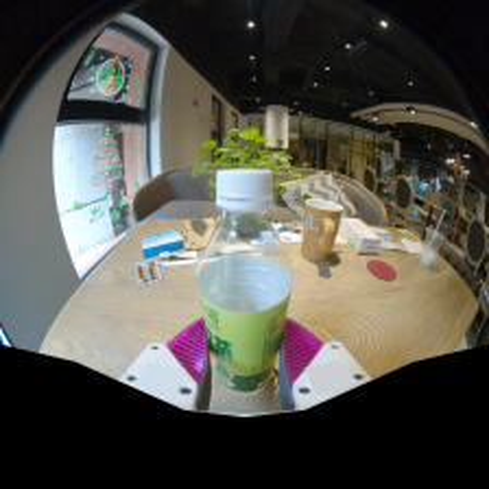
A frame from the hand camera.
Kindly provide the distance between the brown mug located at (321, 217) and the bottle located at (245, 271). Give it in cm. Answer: Around 33 cm, point to point.
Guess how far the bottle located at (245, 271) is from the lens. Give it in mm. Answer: It's 86 mm away.
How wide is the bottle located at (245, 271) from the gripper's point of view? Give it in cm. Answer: roughly 5 cm
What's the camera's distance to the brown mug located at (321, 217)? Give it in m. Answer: The camera is 0.37 m from the brown mug located at (321, 217).
